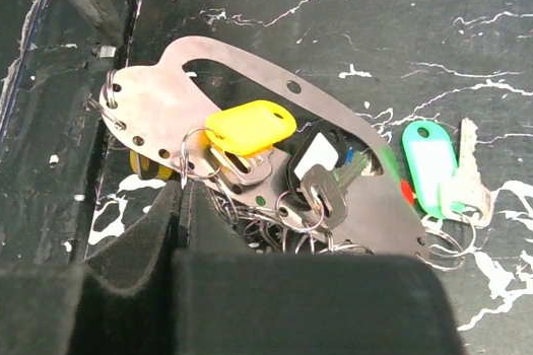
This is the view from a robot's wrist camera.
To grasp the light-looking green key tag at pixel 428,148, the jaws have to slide right.
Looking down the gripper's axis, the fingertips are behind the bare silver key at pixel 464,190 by 27 millimetres.
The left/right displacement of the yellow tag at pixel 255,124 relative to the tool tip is 27 millimetres to the right.
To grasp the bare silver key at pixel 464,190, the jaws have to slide right.
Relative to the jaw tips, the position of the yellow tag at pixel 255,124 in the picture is higher.
